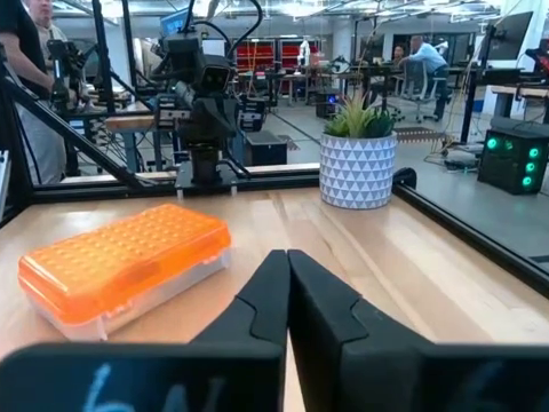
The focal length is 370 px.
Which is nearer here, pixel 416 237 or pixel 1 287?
pixel 1 287

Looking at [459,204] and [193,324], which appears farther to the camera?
[459,204]

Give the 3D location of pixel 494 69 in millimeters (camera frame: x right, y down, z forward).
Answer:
(1966, -1225, 3446)

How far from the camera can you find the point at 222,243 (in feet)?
1.474

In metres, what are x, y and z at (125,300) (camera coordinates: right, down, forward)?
(-0.144, 0.091, 0.350)

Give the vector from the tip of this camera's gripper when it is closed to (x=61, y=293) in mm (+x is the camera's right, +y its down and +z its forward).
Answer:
(-196, 60, 214)

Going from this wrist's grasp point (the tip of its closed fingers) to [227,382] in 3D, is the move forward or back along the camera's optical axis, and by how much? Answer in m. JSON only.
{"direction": "back", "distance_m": 0.074}

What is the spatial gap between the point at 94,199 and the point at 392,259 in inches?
22.53

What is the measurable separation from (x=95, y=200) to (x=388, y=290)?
57.8 cm

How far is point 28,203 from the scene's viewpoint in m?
0.695

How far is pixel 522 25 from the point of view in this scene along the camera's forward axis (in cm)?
327.8

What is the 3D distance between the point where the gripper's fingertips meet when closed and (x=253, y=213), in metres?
0.547

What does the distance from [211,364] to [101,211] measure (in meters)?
0.713

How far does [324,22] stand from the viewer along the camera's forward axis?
4697 millimetres

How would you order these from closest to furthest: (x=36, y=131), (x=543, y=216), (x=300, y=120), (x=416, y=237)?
(x=416, y=237) → (x=36, y=131) → (x=543, y=216) → (x=300, y=120)

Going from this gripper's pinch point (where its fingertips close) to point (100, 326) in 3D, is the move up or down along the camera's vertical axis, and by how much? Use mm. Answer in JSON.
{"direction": "down", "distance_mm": 95}

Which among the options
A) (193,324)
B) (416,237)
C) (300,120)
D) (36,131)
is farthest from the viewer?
(300,120)

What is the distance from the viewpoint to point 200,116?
0.589 m

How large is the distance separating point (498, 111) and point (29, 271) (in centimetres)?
382.4

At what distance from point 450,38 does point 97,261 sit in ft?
17.855

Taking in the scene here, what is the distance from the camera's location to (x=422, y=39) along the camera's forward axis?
4.777m

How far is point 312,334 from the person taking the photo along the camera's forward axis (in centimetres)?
8.1

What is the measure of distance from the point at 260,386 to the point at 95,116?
2061mm

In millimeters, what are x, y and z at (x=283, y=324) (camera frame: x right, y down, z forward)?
(1, 21, 65)

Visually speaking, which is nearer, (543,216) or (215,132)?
(215,132)

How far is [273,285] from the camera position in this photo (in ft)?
0.270

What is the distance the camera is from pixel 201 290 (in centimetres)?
42.4
